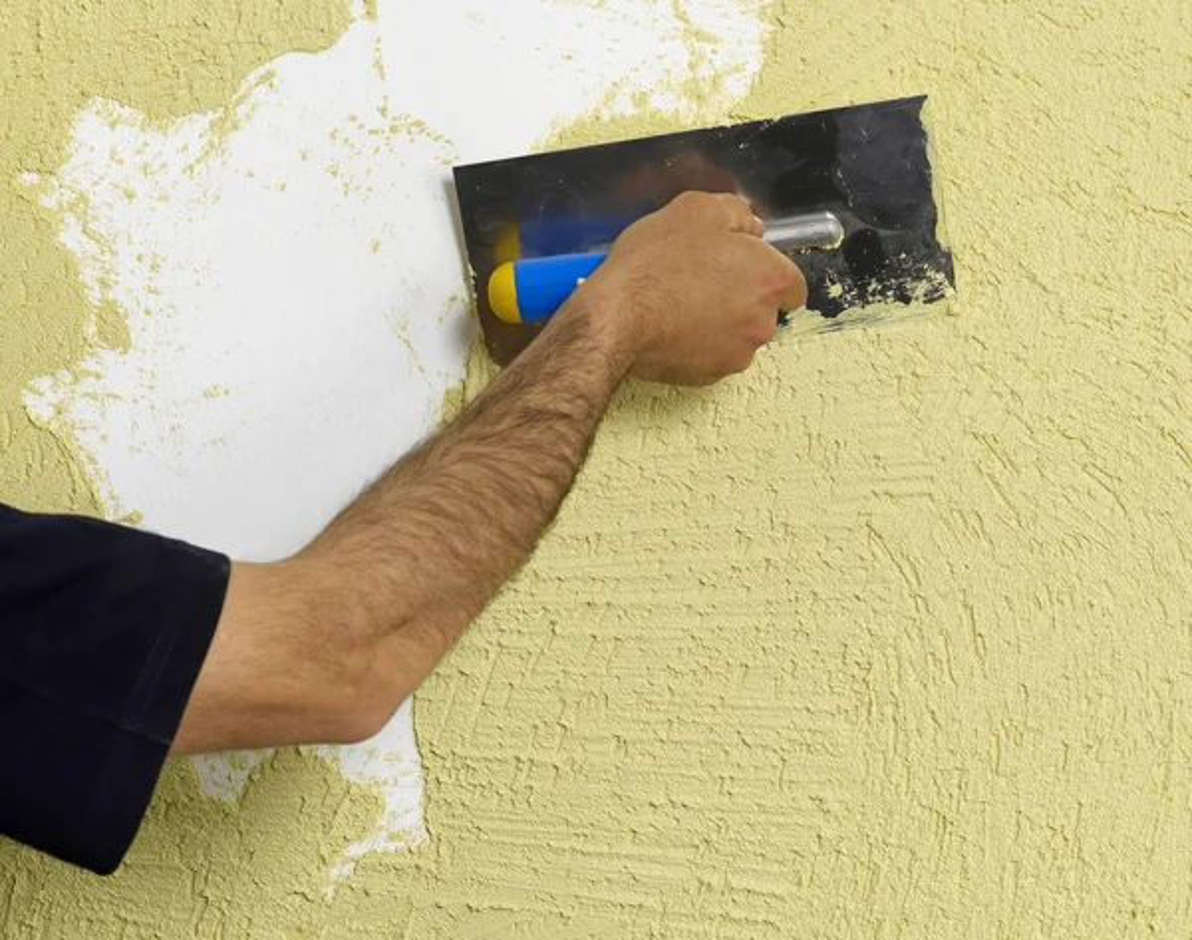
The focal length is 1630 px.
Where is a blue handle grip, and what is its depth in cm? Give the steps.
Location: (551, 283)
Edge pixels: (499, 314), (604, 251)
Apparent size = sqrt((604 - 499)^2 + (314 - 251)^2) = 122 px
Real size: about 7.0 cm
Depth = focal length * real size / apparent size = 1630 * 7.0 / 122 = 93.5 cm
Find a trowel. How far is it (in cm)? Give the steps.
Location: (773, 165)
Edge pixels: (463, 229), (932, 201)
Apparent size = sqrt((932 - 463)^2 + (229 - 201)^2) = 470 px
Real size: about 27.3 cm
Depth = focal length * real size / apparent size = 1630 * 27.3 / 470 = 94.7 cm
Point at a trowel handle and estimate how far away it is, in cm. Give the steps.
Location: (573, 269)
Edge pixels: (489, 297), (843, 225)
Apparent size = sqrt((843 - 489)^2 + (297 - 225)^2) = 361 px
Real size: about 20.6 cm
Depth = focal length * real size / apparent size = 1630 * 20.6 / 361 = 93.0 cm
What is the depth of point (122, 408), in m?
0.99
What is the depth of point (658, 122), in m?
0.96
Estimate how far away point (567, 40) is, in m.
0.97
